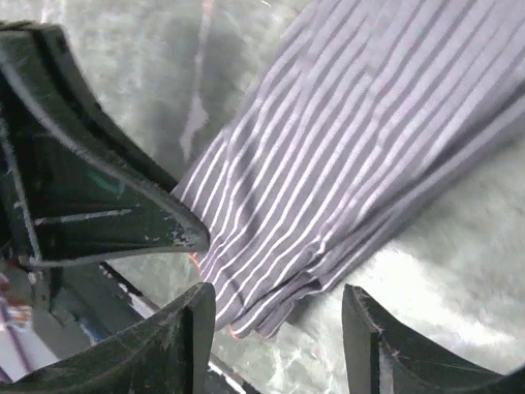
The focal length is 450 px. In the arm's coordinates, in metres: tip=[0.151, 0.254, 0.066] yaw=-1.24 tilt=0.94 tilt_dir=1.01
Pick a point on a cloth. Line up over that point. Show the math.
Cloth: at (411, 76)
Spot straight below the gripper: (368, 264)
Gap right in the image ≈ 0.018 m
Gap up in the image ≈ 0.074 m
Image right, in the arm's axes = (cos(yaw), sin(yaw)) = (cos(-1.24), sin(-1.24)) = (0.325, -0.946)
Image up, in the arm's axes = (-sin(yaw), cos(yaw)) = (0.946, 0.325)
Move = gap right × image right + gap up × image up = 0.018 × (0.325, -0.946) + 0.074 × (0.946, 0.325) = (0.076, 0.007) m
New position = tip + move = (0.151, 0.254) + (0.076, 0.007) = (0.227, 0.261) m
Length of the move = √(0.076² + 0.007²) = 0.076 m
Lined up to begin with (within 0.02 m)? 0.076 ≥ 0.02, so no
